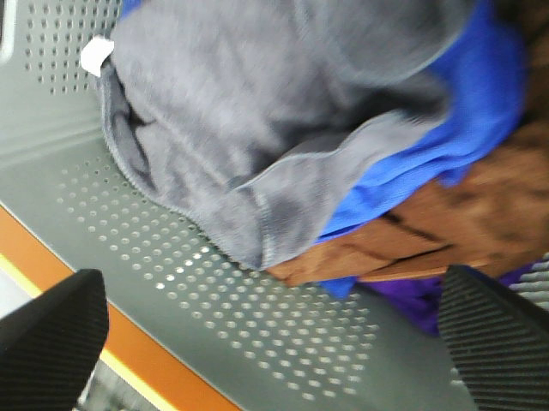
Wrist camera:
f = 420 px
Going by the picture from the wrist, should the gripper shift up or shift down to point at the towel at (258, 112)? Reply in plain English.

Needs to go up.

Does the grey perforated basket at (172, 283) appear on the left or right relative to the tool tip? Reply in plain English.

Easy: left.

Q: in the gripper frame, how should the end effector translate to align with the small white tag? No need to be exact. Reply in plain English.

Move 121 millimeters to the left and 52 millimeters up to align with the small white tag.

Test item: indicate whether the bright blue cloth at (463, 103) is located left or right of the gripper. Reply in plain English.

Pretty sure it's right.

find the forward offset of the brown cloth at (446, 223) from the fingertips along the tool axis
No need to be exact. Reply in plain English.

About 121 millimeters along the axis.

